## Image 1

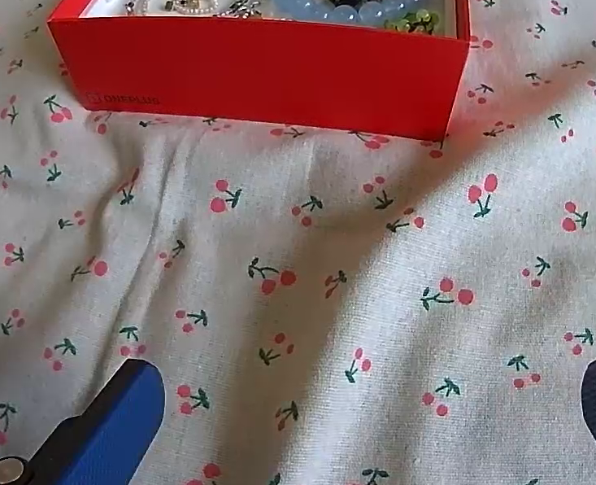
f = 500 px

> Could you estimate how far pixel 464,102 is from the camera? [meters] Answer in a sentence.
Judging by eye, pixel 464,102 is 0.218 m from the camera.
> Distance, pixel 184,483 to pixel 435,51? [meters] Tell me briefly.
The 3D distance between pixel 184,483 and pixel 435,51 comes to 0.176 m.
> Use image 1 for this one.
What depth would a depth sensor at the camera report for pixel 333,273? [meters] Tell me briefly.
The distance between the lens and pixel 333,273 is 0.180 m.
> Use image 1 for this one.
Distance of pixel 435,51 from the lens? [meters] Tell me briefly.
The camera is separated from pixel 435,51 by 0.167 m.
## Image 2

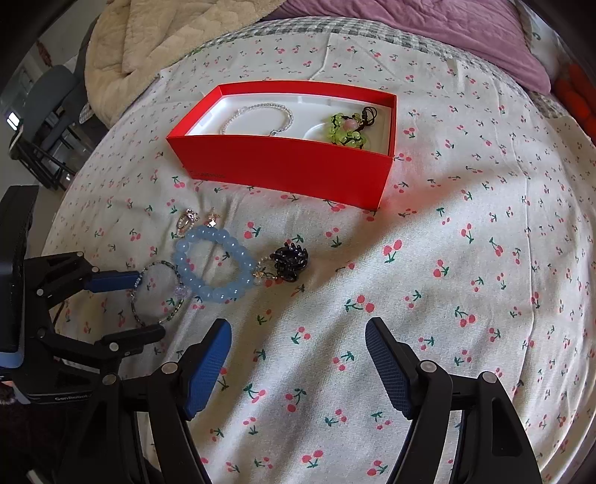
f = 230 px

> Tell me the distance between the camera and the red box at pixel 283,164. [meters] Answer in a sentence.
The estimated depth of the red box at pixel 283,164 from the camera is 0.151 m.
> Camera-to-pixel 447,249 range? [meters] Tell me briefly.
Pixel 447,249 has a depth from the camera of 0.148 m.
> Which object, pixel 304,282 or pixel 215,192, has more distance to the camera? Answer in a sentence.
Of pixel 304,282 and pixel 215,192, the more remote from the camera is pixel 215,192.
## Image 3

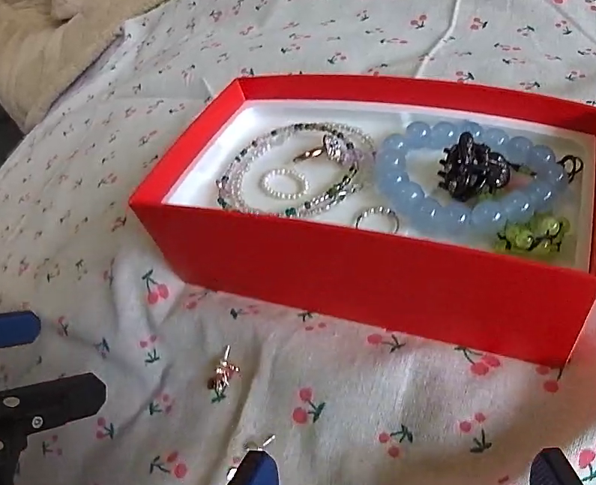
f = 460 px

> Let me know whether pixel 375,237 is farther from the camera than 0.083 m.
yes
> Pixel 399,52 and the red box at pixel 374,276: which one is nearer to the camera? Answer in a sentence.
Looking at pixel 399,52 and the red box at pixel 374,276, what sits nearer the lens is the red box at pixel 374,276.
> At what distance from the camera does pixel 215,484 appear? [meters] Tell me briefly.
Measured from the camera, pixel 215,484 is 0.160 m away.
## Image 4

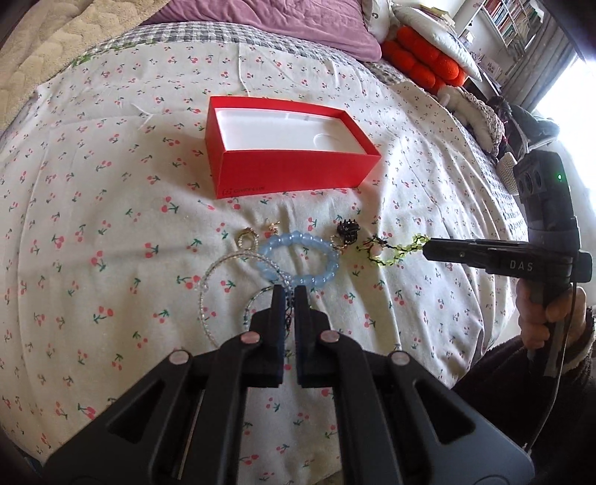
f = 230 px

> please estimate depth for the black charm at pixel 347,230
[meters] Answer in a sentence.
Relative to the camera, the black charm at pixel 347,230 sits at a depth of 0.229 m.
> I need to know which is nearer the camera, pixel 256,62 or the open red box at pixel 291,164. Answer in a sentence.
Comparing pixel 256,62 with the open red box at pixel 291,164, the nearer to the camera is the open red box at pixel 291,164.
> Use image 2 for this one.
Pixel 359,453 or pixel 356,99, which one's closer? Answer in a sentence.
Of the two, pixel 356,99 and pixel 359,453, the one nearest the camera is pixel 359,453.
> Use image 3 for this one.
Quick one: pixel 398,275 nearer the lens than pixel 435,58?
yes
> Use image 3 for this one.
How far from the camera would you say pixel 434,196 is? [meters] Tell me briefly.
The range from the camera to pixel 434,196 is 0.168 m.
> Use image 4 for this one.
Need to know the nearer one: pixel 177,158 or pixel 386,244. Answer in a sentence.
Of pixel 177,158 and pixel 386,244, the one in front from the camera's view is pixel 177,158.
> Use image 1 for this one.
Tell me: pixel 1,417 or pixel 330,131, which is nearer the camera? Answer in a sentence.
Of pixel 1,417 and pixel 330,131, the shallower in depth is pixel 1,417.
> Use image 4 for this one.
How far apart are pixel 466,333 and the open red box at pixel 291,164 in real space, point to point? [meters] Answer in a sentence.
The 3D distance between pixel 466,333 and the open red box at pixel 291,164 comes to 0.321 m.
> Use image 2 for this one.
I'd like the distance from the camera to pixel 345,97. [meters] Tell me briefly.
From the lens, pixel 345,97 is about 0.162 m away.
